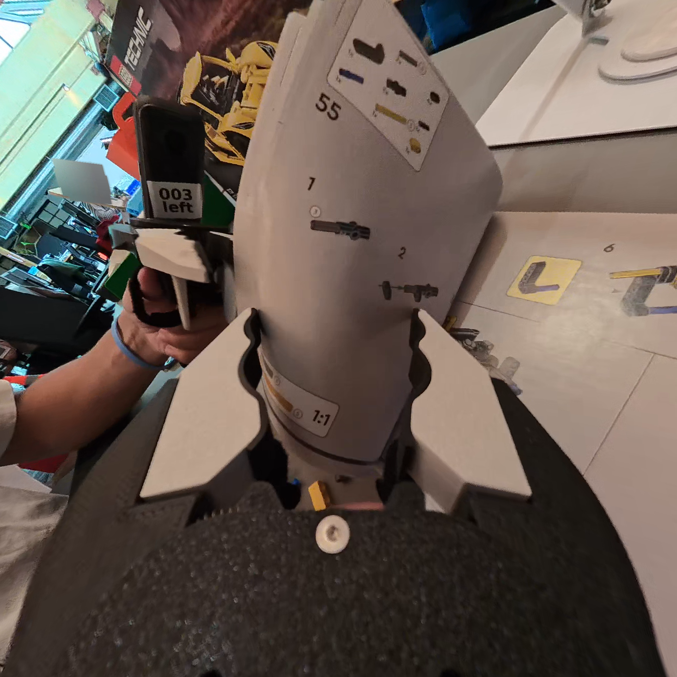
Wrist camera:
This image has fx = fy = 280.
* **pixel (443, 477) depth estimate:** 6.4cm
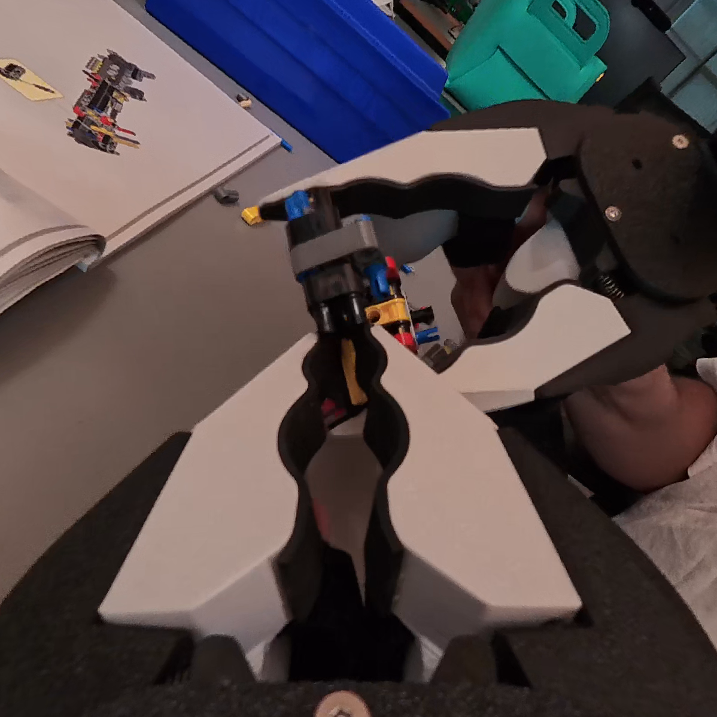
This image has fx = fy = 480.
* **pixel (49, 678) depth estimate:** 5.4cm
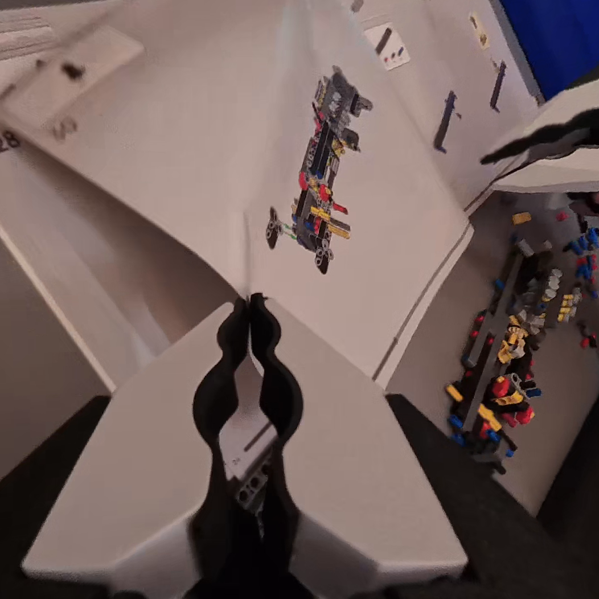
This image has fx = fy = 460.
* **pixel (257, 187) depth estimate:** 18.7cm
